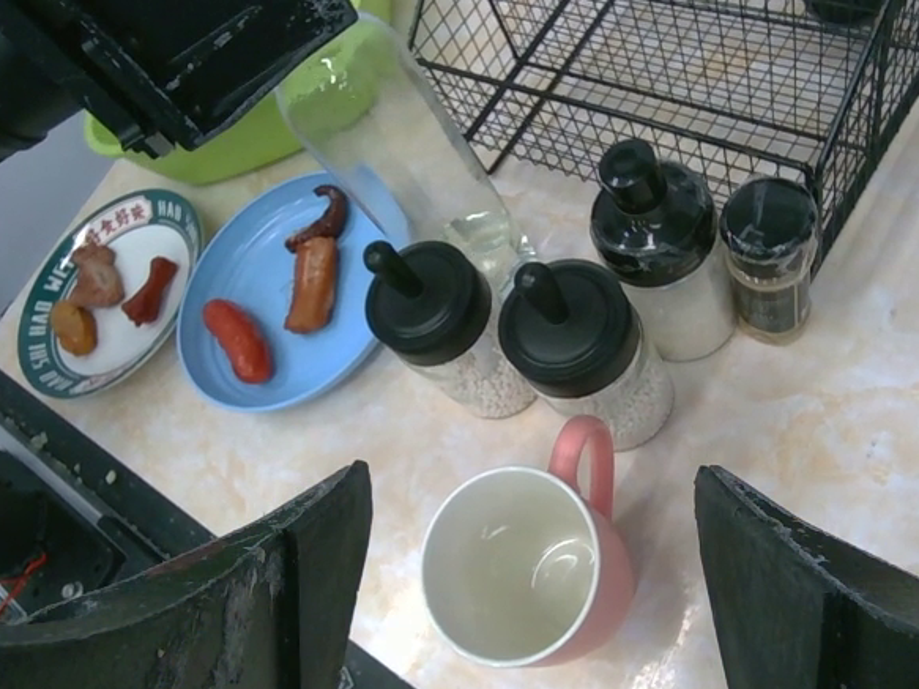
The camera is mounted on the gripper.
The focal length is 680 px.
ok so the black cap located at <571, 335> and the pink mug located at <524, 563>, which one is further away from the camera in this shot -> the pink mug
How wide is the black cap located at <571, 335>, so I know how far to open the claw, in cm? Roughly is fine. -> 6 cm
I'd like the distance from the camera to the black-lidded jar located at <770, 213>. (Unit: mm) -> 298 mm
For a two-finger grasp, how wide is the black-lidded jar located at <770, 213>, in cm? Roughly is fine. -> 4 cm
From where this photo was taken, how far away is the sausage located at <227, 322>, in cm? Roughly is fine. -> 50 cm
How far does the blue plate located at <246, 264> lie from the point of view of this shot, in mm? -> 545 mm
